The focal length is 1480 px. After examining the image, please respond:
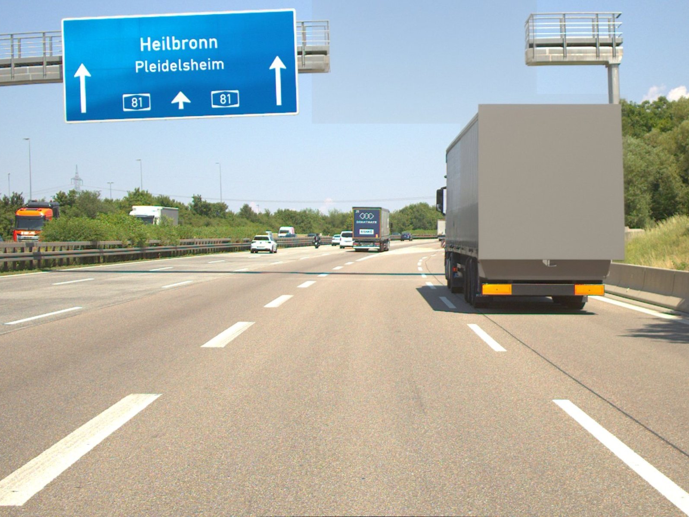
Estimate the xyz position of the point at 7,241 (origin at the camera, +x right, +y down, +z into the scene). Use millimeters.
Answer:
(-12536, -623, 54991)

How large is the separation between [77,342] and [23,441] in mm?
9719

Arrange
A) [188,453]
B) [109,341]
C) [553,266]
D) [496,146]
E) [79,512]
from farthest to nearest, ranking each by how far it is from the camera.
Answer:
[553,266]
[496,146]
[109,341]
[188,453]
[79,512]

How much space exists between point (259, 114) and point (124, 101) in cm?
523

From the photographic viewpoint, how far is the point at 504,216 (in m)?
27.6

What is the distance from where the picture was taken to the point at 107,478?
9.25m

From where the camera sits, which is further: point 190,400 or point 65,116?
point 65,116

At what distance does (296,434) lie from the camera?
37.4 feet

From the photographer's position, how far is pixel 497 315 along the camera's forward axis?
2812cm

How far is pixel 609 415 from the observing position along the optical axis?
12.7m

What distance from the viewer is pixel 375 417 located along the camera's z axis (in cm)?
1254

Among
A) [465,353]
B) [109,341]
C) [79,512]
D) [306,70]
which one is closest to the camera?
[79,512]

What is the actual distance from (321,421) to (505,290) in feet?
52.6

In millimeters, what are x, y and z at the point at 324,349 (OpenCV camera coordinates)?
(-272, 1211, 19744)

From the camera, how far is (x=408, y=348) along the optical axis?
2025cm

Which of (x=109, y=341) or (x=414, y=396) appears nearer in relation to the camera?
(x=414, y=396)

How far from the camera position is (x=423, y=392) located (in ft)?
47.6

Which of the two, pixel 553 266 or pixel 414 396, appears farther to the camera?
pixel 553 266

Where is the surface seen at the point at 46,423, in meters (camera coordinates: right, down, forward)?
(-2.42, 1.33, 12.02)

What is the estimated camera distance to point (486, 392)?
47.8 ft

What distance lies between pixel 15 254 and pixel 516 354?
39069mm

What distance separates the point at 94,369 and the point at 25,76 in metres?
42.4

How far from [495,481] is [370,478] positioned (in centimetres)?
80
